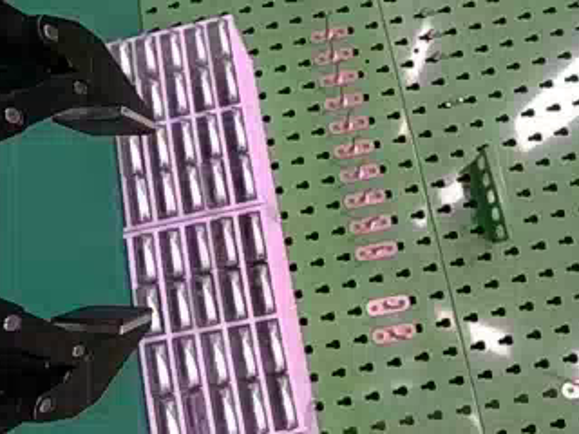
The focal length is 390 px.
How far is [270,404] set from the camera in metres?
0.55

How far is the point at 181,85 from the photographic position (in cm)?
64.3

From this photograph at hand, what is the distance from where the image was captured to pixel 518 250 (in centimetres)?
66.9

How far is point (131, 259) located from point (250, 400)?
27.2 centimetres

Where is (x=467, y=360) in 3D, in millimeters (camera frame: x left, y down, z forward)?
(-311, 251, 653)

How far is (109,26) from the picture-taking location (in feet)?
2.35

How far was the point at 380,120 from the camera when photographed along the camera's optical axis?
2.449ft

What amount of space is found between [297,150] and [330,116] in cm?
9.3

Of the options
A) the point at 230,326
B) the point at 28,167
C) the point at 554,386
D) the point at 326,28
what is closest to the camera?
the point at 28,167

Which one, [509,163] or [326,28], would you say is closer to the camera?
[509,163]

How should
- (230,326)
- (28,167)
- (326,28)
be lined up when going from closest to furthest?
(28,167)
(230,326)
(326,28)

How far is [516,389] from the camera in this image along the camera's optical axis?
2.079 feet

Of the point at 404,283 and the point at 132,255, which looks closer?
the point at 132,255

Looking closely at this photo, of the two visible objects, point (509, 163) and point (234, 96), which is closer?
point (234, 96)

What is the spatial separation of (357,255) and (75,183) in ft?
1.50

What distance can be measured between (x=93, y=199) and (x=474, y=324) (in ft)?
2.11

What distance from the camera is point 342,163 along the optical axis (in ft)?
2.44

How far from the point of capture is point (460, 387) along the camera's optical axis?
648 mm

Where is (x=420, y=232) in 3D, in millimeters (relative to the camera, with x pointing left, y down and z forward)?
(-241, 28, 701)

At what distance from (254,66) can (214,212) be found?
36.7 centimetres

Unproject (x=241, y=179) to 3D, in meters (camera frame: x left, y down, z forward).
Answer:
(0.073, -0.057, 0.613)

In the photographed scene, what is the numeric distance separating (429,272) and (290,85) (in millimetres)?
451

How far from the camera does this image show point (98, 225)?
1.850 ft
